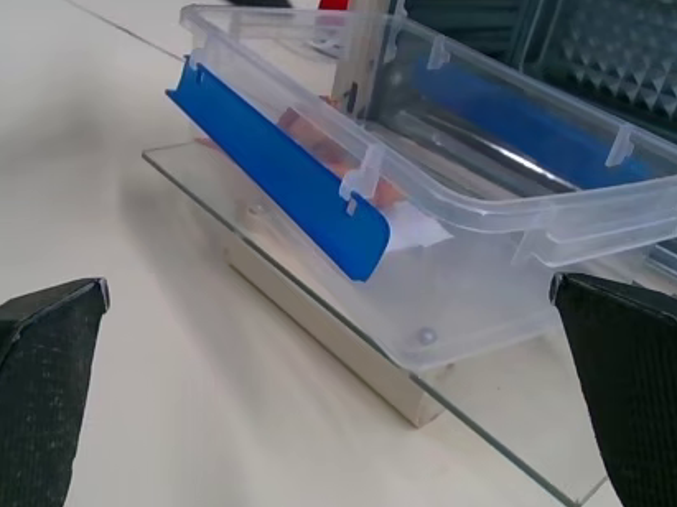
1. how far away is the surface at (651,219) from the camera in this shot
(in millimeters)
About 230 mm
2. Which object lies further away from the lens, the surface at (182,239) or the surface at (279,428)?
The surface at (182,239)
3. Can you tell how far the surface at (346,86) is from the camera, in millimeters?
About 401 mm
